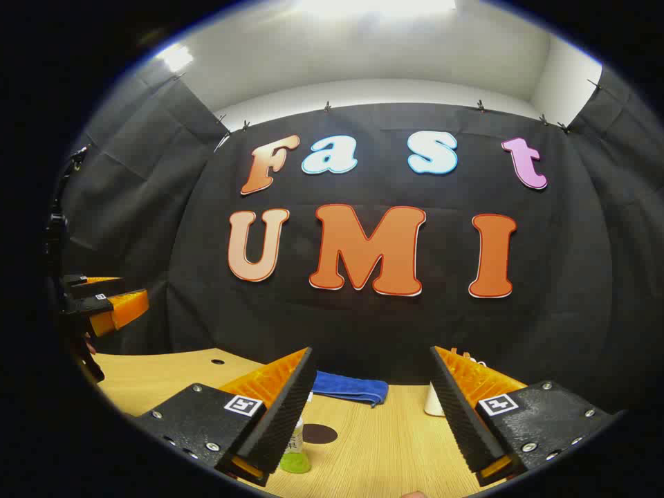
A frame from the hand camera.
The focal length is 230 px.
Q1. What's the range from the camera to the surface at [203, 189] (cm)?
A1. 96.5 cm

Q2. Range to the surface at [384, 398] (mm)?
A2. 465 mm

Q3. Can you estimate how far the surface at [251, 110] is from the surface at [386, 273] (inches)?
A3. 61.6 in

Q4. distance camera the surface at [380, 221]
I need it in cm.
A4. 66.0 cm

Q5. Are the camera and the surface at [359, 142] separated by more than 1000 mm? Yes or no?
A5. no

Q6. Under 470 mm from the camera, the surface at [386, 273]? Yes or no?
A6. no

